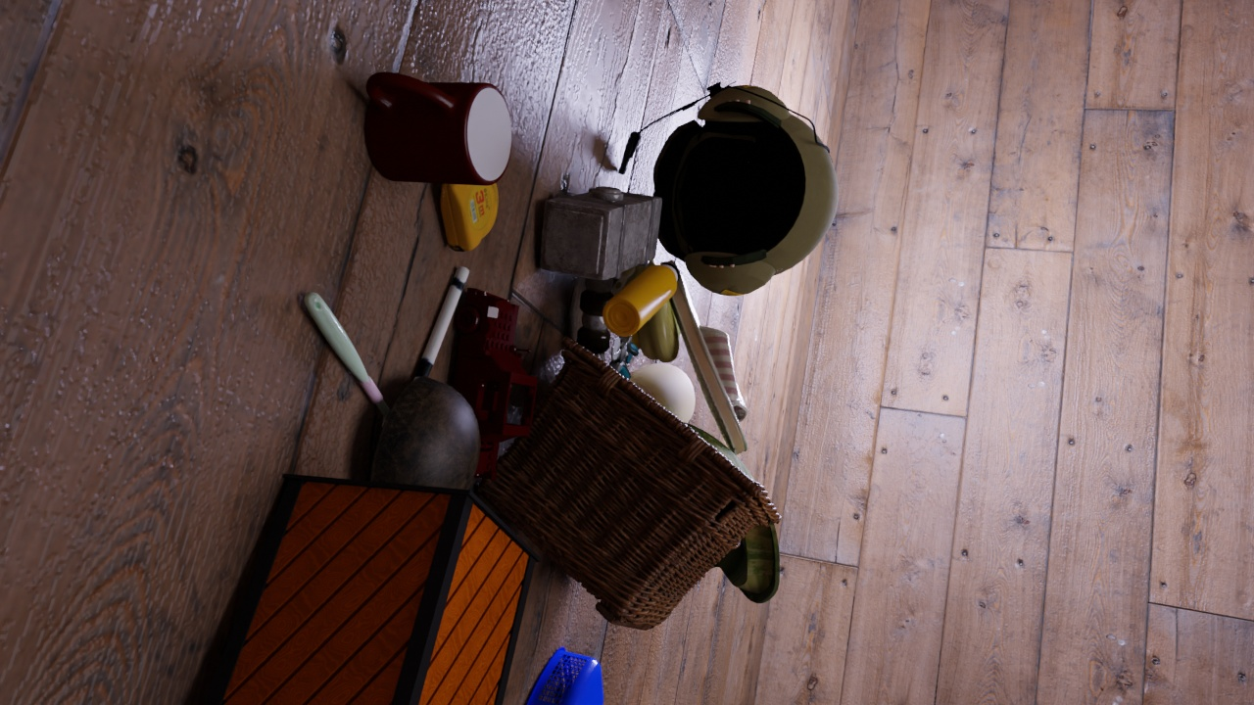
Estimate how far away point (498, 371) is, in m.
0.778
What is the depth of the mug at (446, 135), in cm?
65.4
